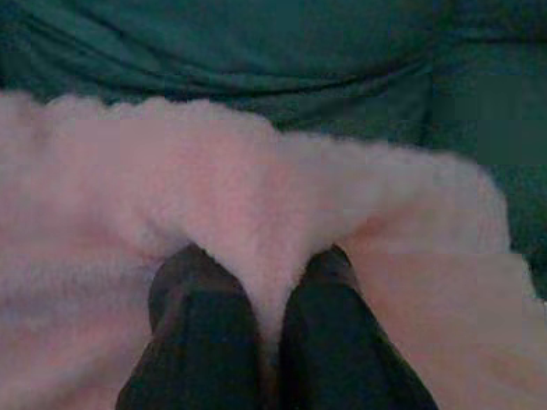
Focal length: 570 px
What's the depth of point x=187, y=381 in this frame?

61 mm.

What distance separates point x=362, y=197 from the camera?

129 mm.

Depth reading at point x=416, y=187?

147 mm.

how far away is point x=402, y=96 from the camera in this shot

598 mm.

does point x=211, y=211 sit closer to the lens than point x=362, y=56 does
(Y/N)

Y.

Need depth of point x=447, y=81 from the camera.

605 mm.

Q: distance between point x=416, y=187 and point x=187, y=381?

100 mm.

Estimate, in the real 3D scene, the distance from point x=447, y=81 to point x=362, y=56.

105 mm.

